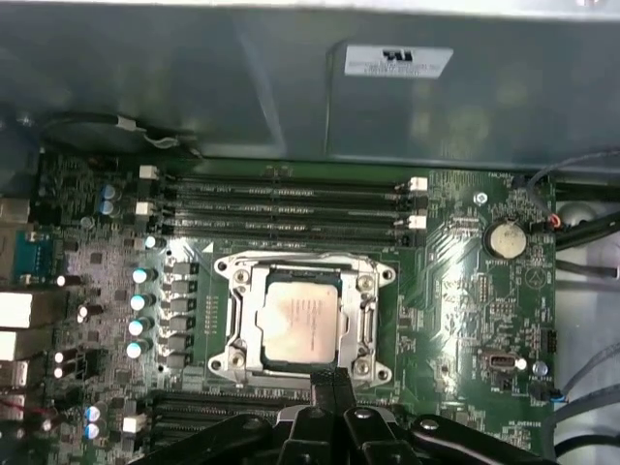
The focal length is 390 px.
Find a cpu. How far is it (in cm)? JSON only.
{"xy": [302, 321], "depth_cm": 21.0}
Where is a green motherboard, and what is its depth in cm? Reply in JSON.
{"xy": [465, 301], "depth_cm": 21.7}
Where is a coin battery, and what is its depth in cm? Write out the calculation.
Position in the image: (504, 239)
Edge pixels: (491, 225), (520, 254)
Size in the image = sqrt((520 - 491)**2 + (254 - 225)**2) = 41 px
Actual size ~ 2.3 cm
Depth = focal length * actual size / size in the image = 390 * 2.3 / 41 = 21.9 cm
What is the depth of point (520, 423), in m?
0.212
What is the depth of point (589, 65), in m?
0.110
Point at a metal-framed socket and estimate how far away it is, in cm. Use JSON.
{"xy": [231, 321], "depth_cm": 21.3}
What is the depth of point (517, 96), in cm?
13.2
